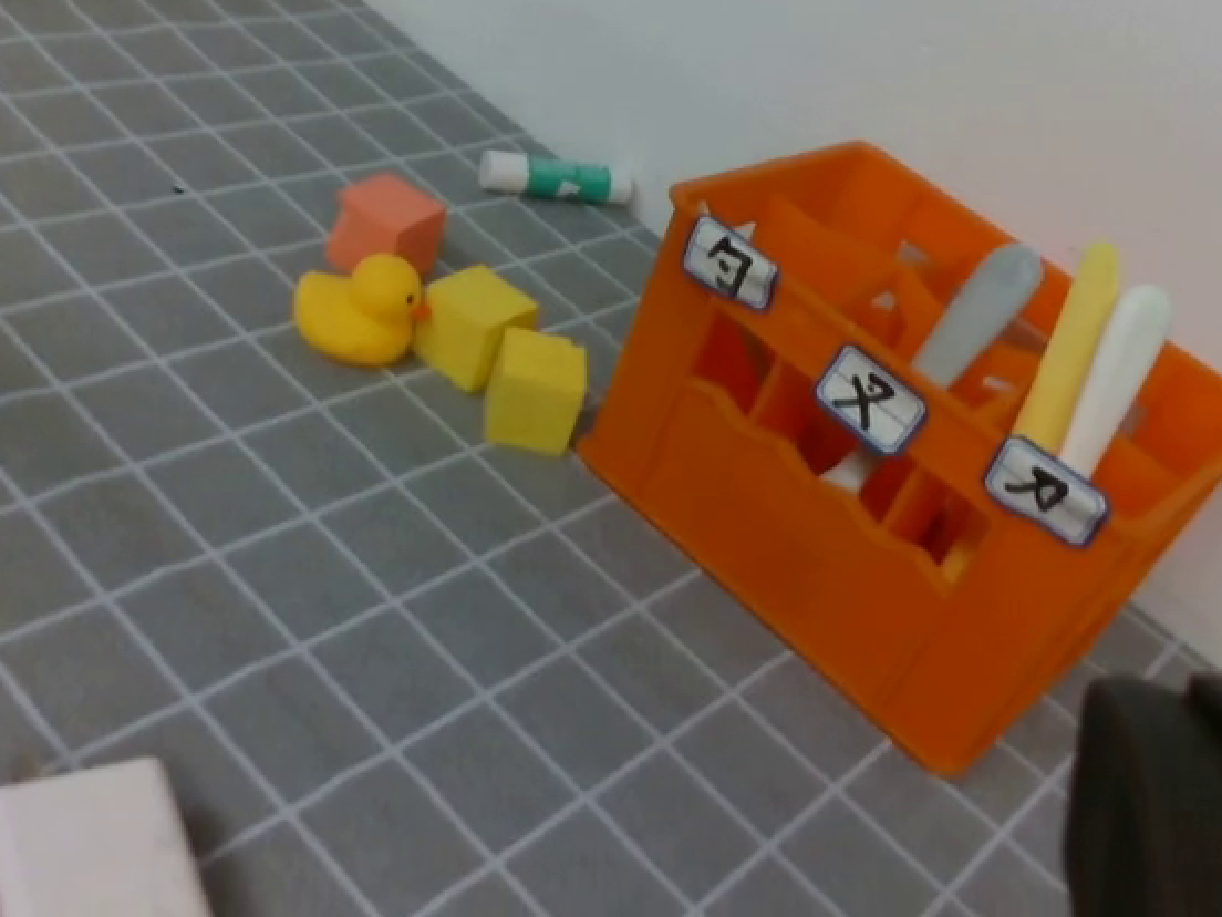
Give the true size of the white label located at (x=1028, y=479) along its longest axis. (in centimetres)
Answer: 3.6 centimetres
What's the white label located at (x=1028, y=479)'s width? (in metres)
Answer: 0.019 metres
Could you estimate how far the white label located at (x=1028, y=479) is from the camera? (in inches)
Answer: 16.3 inches
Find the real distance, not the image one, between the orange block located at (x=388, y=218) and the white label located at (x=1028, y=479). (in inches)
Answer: 11.7 inches
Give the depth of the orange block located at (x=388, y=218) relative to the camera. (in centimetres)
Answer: 57.6 centimetres
